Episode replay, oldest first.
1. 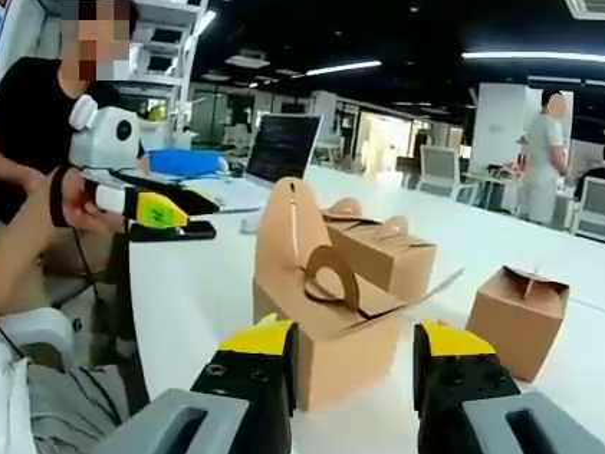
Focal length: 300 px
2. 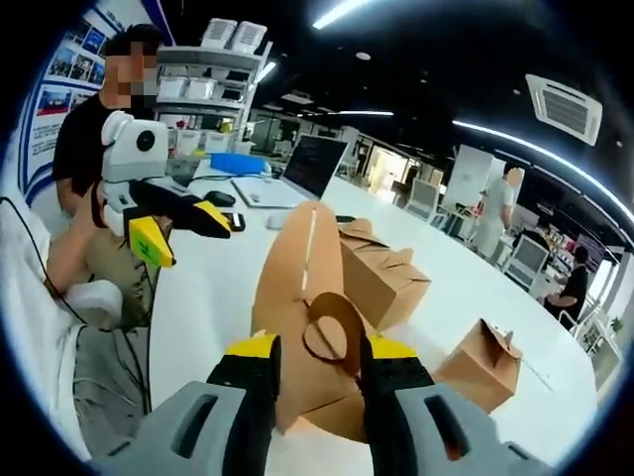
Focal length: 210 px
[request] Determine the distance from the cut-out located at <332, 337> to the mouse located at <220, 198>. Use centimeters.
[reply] 52 cm
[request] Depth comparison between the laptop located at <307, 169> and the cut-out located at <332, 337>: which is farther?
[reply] The laptop
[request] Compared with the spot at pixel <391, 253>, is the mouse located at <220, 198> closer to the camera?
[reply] No
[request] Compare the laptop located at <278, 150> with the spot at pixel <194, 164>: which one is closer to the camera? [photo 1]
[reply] The laptop located at <278, 150>
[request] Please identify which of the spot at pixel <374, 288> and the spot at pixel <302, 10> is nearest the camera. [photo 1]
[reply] The spot at pixel <374, 288>
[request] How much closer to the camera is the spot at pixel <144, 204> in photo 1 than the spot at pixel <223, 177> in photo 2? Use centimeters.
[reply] 59 cm
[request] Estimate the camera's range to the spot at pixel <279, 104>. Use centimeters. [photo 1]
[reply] 556 cm
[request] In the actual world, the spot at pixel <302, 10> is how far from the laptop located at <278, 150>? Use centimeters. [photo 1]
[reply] 341 cm
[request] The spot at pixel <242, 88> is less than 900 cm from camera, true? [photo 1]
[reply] Yes
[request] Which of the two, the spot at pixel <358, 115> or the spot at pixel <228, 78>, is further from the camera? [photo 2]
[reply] The spot at pixel <358, 115>
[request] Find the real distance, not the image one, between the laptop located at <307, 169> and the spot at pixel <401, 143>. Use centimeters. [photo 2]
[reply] 508 cm
